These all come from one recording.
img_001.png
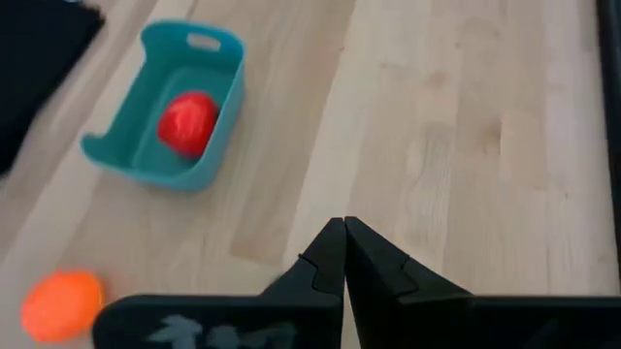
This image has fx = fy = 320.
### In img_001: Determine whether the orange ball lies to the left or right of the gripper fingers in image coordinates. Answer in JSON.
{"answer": "left"}

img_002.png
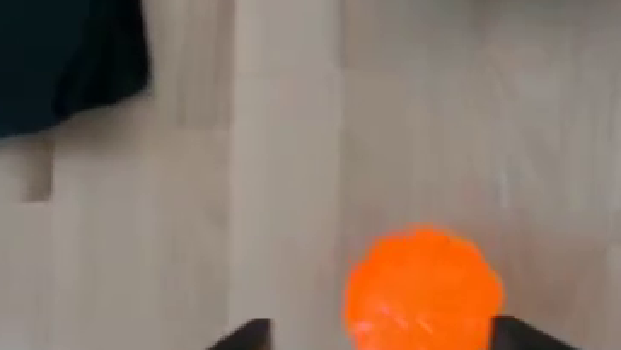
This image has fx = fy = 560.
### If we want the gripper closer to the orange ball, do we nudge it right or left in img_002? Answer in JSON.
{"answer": "right"}

